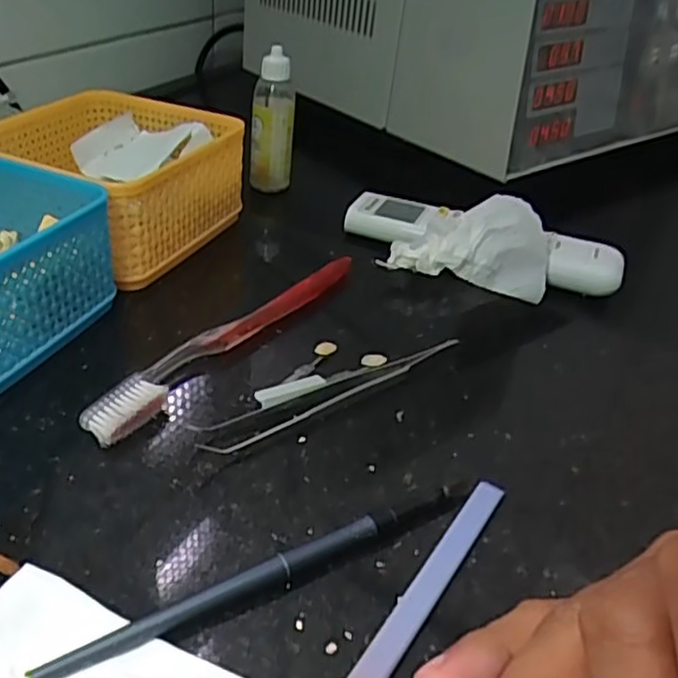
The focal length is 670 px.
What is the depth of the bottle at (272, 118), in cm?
50.6
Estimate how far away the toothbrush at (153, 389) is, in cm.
33.0
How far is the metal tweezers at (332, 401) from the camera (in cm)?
29.7
